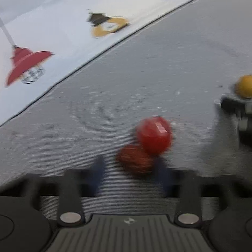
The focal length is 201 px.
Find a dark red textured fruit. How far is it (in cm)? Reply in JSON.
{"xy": [135, 159], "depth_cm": 15.6}
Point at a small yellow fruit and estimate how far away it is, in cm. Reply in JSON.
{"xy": [248, 86], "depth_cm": 19.1}
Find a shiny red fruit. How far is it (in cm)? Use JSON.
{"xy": [154, 135], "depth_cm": 16.0}
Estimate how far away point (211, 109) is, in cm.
19.0
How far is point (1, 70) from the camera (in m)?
0.243
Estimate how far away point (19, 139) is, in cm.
19.0
